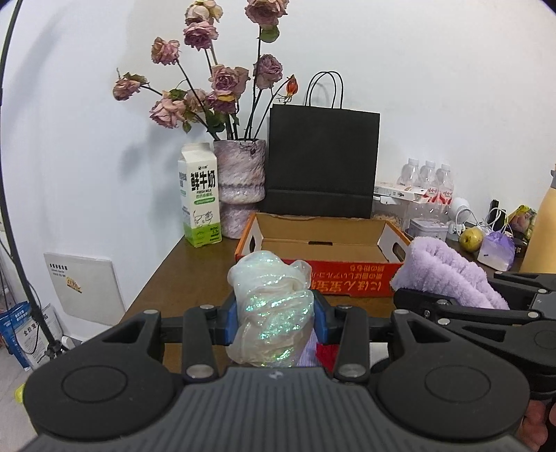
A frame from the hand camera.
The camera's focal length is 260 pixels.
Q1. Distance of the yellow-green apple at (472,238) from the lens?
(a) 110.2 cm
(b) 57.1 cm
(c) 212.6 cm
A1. (b) 57.1 cm

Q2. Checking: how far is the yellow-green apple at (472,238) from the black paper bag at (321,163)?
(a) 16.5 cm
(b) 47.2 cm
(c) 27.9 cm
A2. (b) 47.2 cm

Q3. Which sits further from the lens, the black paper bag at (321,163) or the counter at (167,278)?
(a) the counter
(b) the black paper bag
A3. (b) the black paper bag

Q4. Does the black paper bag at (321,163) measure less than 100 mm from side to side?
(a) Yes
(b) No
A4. (b) No

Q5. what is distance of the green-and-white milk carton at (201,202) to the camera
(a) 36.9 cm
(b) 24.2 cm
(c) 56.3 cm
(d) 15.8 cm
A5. (c) 56.3 cm

